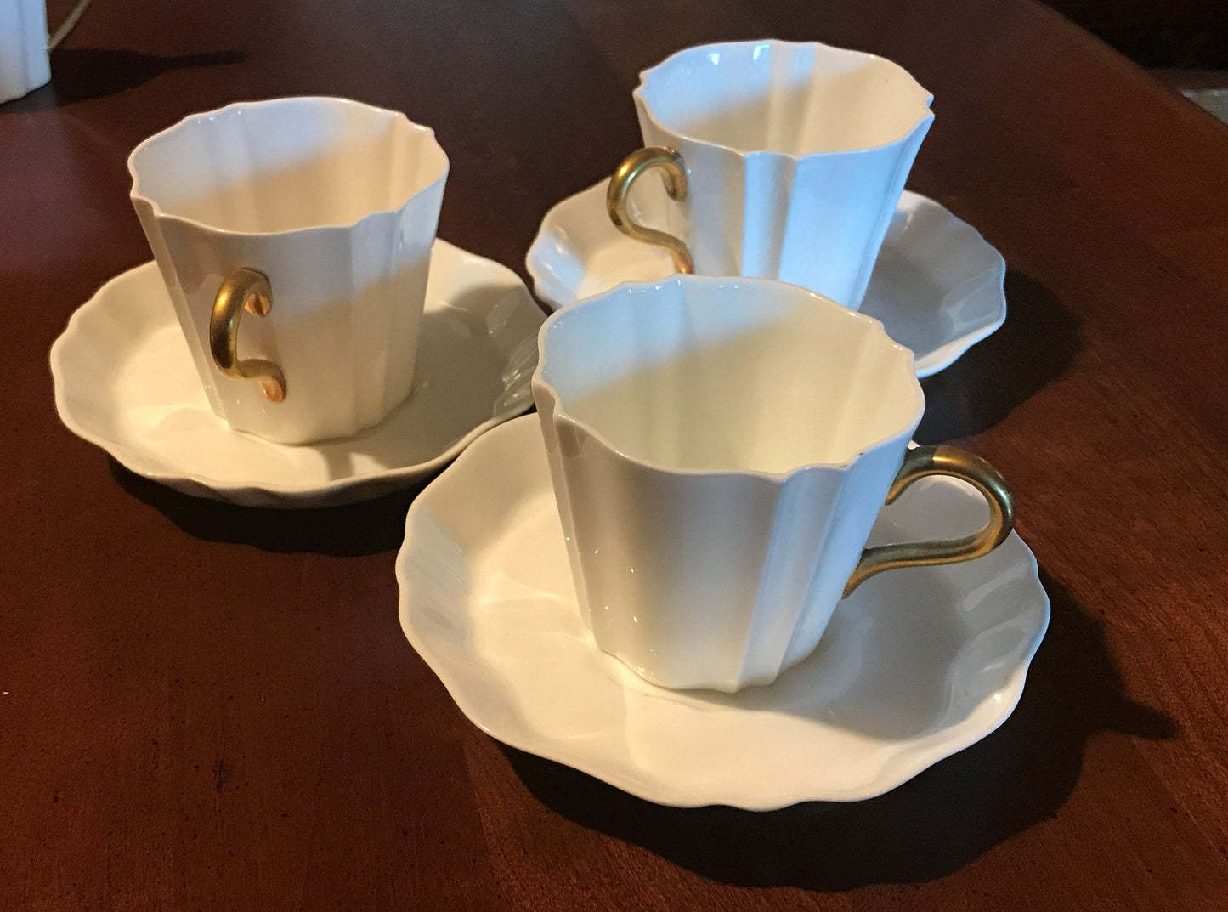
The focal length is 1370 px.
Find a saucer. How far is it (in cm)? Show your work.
Position in the image: (711, 740)
Edge pixels: (402, 608), (1021, 691)
Apparent size = √((1021 - 402)² + (691 - 608)²) = 625 px
Physical size ≈ 12.2 cm
Distance = focal length · physical size / apparent size = 1370 · 12.2 / 625 = 26.7 cm
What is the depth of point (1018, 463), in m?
0.33
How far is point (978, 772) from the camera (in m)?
0.26
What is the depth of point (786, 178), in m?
0.32
